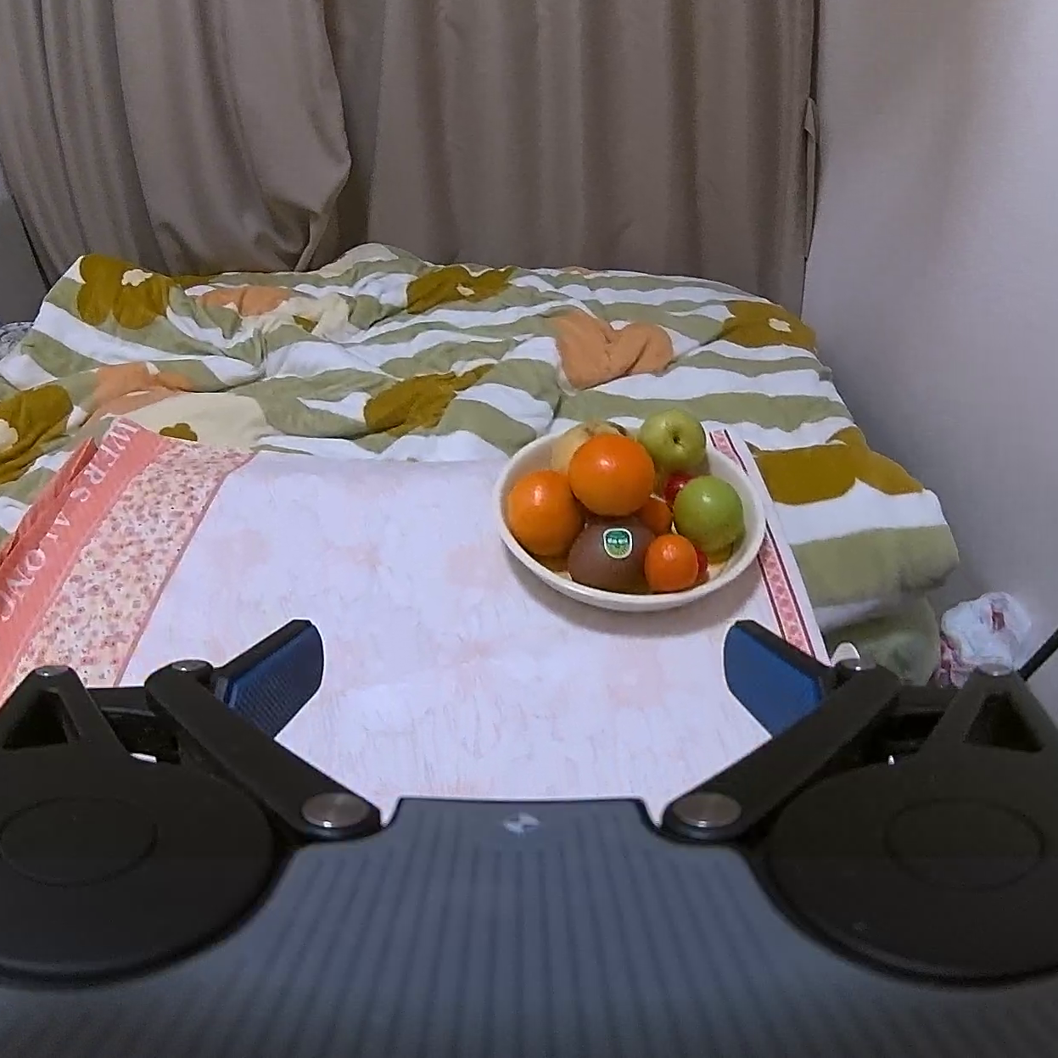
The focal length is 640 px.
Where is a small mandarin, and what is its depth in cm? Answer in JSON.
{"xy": [672, 562], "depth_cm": 38.7}
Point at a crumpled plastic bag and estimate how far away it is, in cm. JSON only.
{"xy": [986, 626], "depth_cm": 67.6}
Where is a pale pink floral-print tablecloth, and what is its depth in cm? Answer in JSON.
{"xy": [426, 584], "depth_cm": 44.0}
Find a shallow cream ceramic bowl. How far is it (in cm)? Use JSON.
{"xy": [744, 550], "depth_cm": 42.4}
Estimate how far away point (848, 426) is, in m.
0.832
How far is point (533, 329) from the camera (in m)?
1.153
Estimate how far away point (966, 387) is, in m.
0.801
